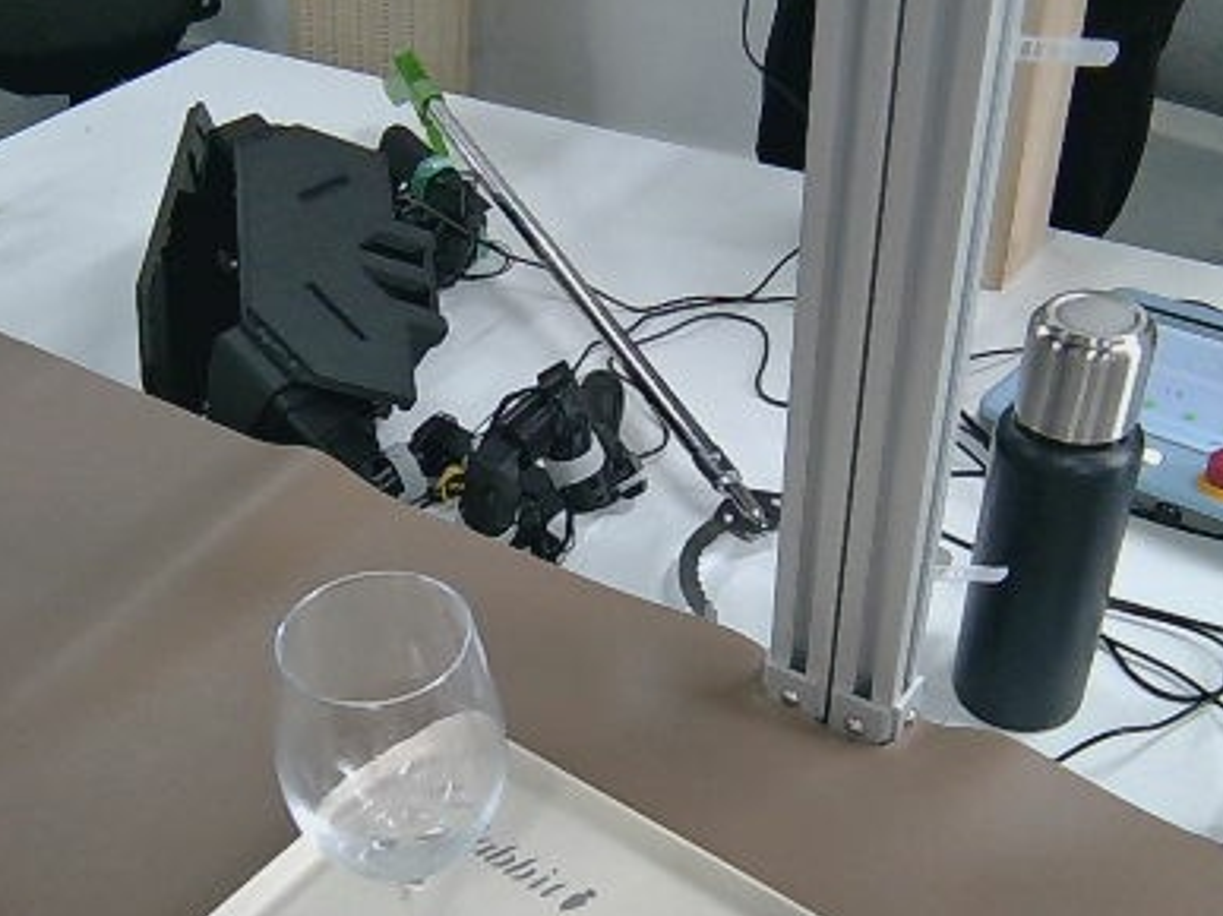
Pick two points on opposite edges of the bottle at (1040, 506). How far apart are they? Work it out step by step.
Real size ≈ 6.7 cm
Endpoints: (985, 496), (1124, 523)
Size in the image = √((1124 − 985)² + (523 − 496)²) = 142 px
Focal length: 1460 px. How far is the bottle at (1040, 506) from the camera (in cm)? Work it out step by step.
Distance from the camera = focal length × real size ÷ size in the image = 1460 × 6.7 ÷ 142 = 68.9 cm
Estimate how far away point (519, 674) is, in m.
0.723
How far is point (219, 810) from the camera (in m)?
0.670
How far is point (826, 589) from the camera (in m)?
0.635
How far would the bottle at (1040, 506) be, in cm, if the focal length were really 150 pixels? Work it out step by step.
Distance from the camera = focal length × real size ÷ size in the image = 150 × 6.7 ÷ 142 = 7.1 cm
